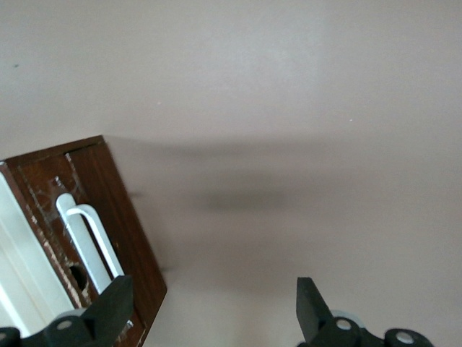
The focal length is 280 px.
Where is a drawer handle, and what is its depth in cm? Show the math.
Position in the image: (71, 212)
Edges: (75, 246), (104, 231)
Size in the image = √((104 − 75)² + (246 − 231)²) = 33 px
Actual size ≈ 4.3 cm
Distance from the camera = focal length × actual size ÷ size in the image = 280 × 4.3 ÷ 33 = 36.5 cm
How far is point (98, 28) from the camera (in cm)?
45.7
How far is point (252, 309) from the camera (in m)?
0.610
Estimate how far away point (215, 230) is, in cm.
55.6
